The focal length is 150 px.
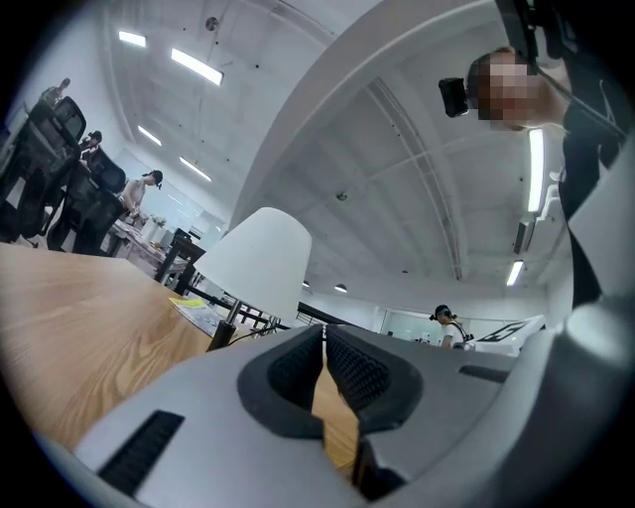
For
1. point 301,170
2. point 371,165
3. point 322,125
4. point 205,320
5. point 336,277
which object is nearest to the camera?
point 205,320

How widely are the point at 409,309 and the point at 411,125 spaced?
5.148 m

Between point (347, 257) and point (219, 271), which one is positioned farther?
point (347, 257)

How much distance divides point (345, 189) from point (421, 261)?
125.41 inches

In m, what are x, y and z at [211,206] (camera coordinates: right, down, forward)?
(-3.884, -1.655, 4.614)

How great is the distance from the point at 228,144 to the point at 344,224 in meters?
3.910

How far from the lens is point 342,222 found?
4124 millimetres

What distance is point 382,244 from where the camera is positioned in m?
4.216

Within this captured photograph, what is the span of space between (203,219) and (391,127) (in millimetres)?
5842

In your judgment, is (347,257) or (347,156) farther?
(347,257)

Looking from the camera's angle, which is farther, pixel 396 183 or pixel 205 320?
pixel 396 183

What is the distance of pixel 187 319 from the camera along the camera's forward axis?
1.275ft

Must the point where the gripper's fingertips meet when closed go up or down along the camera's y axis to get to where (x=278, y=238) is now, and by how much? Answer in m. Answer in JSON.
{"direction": "up", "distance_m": 0.076}

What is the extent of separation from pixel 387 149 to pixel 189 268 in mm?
2796

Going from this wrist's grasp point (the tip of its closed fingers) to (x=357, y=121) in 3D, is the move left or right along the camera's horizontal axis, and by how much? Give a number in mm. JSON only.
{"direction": "right", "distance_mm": 552}

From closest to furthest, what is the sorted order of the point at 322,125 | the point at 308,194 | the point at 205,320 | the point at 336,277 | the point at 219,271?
the point at 219,271
the point at 205,320
the point at 322,125
the point at 308,194
the point at 336,277

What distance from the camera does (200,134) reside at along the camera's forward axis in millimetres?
2926

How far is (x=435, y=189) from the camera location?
202.6 cm

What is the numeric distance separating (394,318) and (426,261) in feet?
10.243

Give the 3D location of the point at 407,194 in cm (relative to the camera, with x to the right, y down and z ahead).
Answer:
(165.8, -109.4, 250.4)

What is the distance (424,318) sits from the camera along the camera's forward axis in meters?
4.766

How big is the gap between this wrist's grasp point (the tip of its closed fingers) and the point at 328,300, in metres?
6.624

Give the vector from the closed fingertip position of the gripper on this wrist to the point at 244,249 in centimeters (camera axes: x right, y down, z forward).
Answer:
(-12.0, -5.8, 10.1)

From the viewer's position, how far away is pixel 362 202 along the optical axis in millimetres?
3206

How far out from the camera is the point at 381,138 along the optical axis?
6.054 ft

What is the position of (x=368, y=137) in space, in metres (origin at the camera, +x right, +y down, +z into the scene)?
(0.755, -1.780, 1.919)

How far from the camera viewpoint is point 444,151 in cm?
149.0
